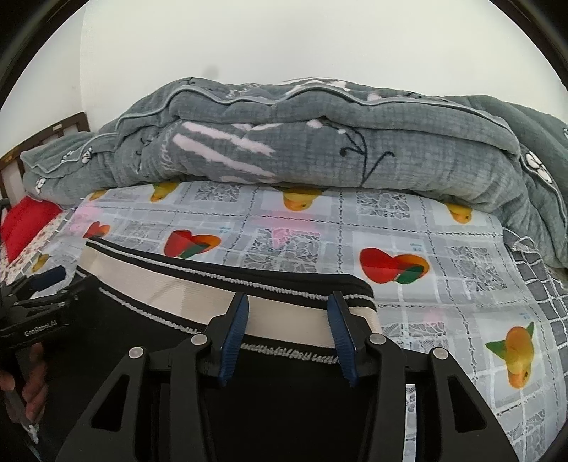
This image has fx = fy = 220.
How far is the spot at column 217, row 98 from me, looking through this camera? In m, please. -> 0.30 m
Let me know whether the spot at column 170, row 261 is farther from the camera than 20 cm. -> nope
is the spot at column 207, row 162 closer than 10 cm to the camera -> nope
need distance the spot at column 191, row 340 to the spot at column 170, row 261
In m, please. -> 0.10 m
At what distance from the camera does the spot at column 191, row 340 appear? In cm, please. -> 7 cm
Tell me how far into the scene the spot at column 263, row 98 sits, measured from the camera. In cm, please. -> 28 cm
